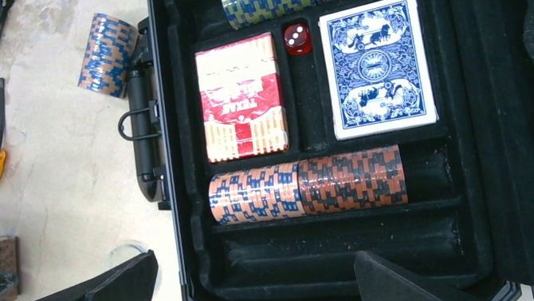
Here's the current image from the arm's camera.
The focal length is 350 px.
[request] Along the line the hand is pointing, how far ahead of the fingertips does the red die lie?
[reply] Still 6.9 in.
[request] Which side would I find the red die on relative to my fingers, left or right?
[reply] Right.
